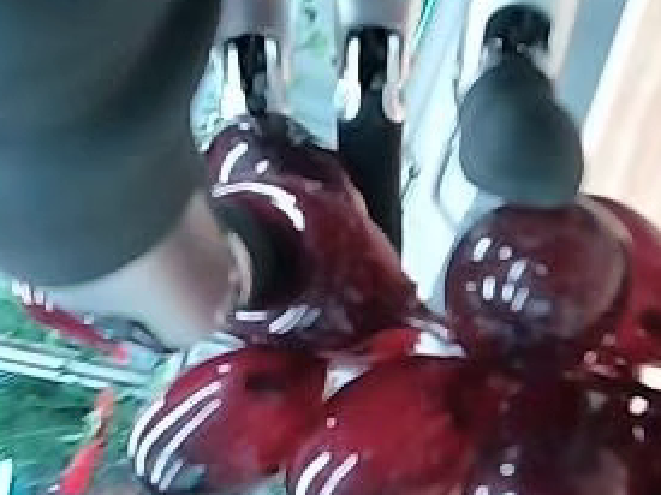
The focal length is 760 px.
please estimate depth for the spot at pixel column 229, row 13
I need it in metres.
0.150 metres.

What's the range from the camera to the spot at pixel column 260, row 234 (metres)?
0.121 metres.

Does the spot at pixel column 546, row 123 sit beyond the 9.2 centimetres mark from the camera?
Yes.

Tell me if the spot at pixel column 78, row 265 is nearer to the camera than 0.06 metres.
No.

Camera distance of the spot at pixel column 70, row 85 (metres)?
0.059 metres.

